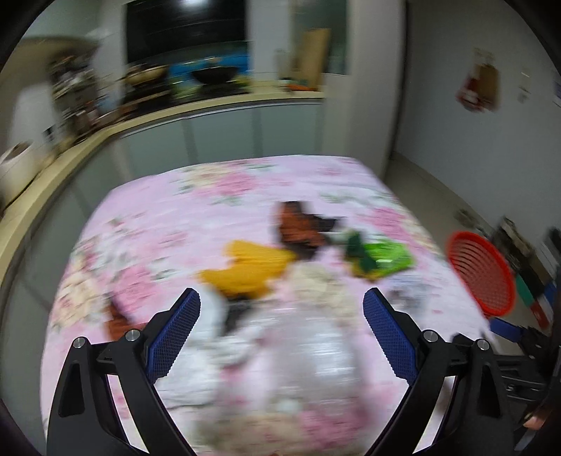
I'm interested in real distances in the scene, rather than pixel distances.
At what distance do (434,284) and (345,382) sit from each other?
0.183 metres

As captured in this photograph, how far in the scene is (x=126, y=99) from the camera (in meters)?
0.778

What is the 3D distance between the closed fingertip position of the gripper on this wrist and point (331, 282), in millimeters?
107

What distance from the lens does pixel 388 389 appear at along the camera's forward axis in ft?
0.501

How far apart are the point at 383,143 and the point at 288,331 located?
118.0cm

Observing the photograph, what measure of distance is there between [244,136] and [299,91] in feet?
1.280

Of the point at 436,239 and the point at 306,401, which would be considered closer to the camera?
the point at 306,401

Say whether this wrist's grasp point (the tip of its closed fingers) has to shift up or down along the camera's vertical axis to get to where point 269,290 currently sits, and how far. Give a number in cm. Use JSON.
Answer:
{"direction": "down", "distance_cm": 2.6}

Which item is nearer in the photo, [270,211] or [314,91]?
[270,211]

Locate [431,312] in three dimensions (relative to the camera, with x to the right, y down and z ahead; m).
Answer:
(0.189, 0.099, 0.208)

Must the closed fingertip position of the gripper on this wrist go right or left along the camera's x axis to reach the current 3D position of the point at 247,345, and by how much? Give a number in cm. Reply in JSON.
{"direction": "left", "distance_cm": 3.3}

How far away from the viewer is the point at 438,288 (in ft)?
0.760

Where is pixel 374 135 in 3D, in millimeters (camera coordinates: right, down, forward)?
(505, -519, 994)

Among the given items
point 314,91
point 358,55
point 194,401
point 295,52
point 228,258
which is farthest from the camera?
point 295,52

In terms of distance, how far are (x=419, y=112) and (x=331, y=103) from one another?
1.466m

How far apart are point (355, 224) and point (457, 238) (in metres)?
0.243

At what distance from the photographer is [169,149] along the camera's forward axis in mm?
963

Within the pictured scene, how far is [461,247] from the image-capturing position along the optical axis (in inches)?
13.99

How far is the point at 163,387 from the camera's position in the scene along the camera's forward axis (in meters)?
0.154

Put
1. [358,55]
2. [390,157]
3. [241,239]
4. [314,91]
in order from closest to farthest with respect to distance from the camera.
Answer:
1. [241,239]
2. [358,55]
3. [314,91]
4. [390,157]

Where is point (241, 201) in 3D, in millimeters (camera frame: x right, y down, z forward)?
(-67, -56, 375)

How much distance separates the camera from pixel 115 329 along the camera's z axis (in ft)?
0.550

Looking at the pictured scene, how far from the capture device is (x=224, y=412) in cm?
14.4

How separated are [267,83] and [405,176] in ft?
5.214

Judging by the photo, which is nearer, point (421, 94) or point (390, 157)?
point (421, 94)

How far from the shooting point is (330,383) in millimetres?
168

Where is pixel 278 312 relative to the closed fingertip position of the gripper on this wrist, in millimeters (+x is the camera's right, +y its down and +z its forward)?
(-1, 52, 97)
